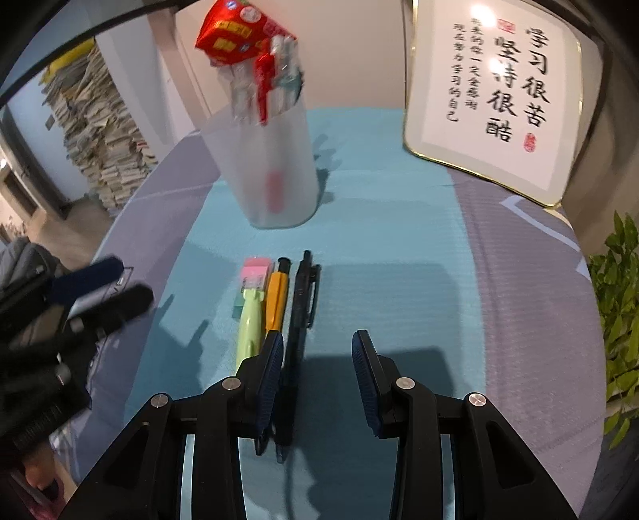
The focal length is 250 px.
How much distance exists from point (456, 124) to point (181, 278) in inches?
11.69

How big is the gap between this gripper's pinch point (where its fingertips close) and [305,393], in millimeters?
35

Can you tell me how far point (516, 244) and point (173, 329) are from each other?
288mm

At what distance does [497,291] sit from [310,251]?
0.142 meters

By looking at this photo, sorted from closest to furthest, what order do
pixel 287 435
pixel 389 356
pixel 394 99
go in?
pixel 287 435 → pixel 389 356 → pixel 394 99

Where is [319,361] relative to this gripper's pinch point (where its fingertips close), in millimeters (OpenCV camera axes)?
(0, 17, 11)

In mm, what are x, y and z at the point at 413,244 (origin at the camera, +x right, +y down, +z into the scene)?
(71, -21, 172)

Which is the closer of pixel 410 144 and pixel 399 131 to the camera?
pixel 410 144

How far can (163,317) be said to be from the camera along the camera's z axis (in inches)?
6.78

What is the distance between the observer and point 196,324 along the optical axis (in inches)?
6.50

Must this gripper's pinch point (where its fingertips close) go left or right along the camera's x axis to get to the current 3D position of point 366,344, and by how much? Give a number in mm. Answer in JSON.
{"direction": "right", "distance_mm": 20}

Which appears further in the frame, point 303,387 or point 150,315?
point 150,315

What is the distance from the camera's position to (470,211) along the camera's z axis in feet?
0.589

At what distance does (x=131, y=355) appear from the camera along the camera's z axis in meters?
0.157

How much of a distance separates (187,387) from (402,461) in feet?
0.491

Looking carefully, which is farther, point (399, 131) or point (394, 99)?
point (394, 99)

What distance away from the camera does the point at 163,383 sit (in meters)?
0.143

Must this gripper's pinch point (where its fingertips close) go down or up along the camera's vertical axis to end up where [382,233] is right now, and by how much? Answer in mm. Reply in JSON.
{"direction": "up", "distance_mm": 67}

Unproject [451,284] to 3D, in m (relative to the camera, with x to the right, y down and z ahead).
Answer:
(0.092, 0.008, 0.151)

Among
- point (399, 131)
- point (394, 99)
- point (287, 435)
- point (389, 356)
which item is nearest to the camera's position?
point (287, 435)

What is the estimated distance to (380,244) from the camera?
17.7cm

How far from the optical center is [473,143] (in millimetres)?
183

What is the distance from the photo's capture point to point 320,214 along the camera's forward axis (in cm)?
20.0

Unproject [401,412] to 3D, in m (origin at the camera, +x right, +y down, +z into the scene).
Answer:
(0.026, 0.044, 0.066)

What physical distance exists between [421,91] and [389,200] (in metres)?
0.129

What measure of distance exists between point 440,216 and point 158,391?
262 mm

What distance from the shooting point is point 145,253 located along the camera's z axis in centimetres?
21.5
